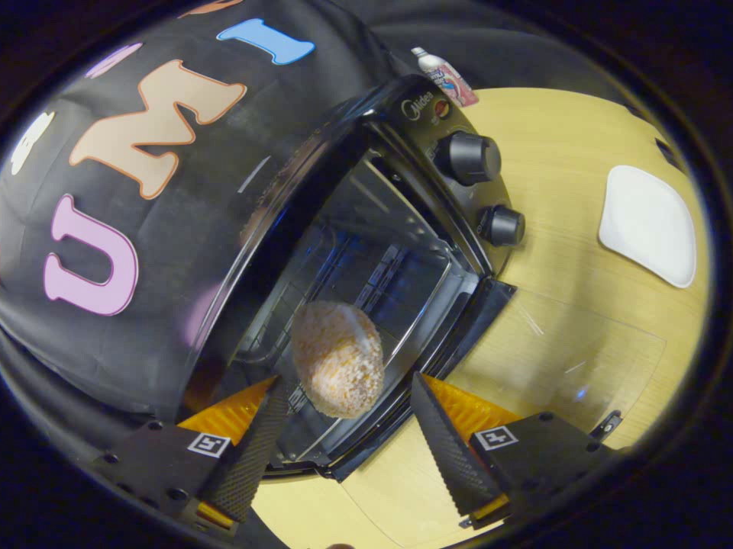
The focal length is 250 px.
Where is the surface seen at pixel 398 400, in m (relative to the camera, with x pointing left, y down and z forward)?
(-0.027, 0.115, 0.175)

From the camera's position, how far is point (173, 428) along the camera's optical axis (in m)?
0.055

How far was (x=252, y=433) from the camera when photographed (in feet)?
0.241

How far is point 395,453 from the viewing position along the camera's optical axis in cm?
17.5

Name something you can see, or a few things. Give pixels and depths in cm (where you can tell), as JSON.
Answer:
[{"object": "round crumbed ball", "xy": [337, 358]}, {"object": "white square plate", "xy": [649, 225]}, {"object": "small bottle", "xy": [443, 76]}, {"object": "wooden table", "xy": [557, 152]}, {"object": "black toaster oven", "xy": [420, 122], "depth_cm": 9.5}]

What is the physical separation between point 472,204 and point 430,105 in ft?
0.234

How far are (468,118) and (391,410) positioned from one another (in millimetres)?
534

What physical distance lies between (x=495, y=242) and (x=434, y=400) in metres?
0.129

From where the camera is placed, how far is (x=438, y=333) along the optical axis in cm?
18.5

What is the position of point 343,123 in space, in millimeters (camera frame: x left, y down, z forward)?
(8, -71, 84)

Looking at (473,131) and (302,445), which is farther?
(302,445)

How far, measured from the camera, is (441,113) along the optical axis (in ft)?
0.327

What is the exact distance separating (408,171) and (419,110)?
0.037 m

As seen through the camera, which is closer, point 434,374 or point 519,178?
point 434,374

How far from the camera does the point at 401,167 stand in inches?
4.25

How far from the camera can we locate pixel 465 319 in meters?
0.185

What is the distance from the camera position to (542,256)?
0.627 feet

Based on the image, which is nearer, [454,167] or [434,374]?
[454,167]
